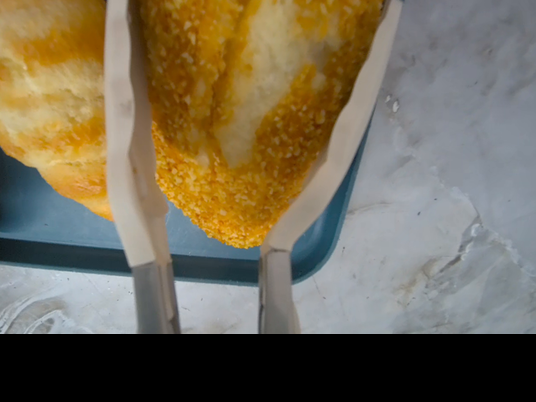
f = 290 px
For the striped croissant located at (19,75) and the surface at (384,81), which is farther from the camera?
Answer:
surface at (384,81)
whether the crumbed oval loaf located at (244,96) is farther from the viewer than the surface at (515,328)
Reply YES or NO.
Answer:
NO.
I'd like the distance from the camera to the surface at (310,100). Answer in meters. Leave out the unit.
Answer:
0.092
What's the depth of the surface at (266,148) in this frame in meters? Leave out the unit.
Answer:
0.094
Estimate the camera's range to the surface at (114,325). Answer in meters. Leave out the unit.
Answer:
0.179
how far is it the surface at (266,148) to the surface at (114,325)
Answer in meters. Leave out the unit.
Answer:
0.175
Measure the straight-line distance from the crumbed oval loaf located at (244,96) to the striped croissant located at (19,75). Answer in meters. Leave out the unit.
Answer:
0.077
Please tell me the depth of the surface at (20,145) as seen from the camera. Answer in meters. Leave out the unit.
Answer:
0.100
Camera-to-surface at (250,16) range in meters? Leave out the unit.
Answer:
0.081
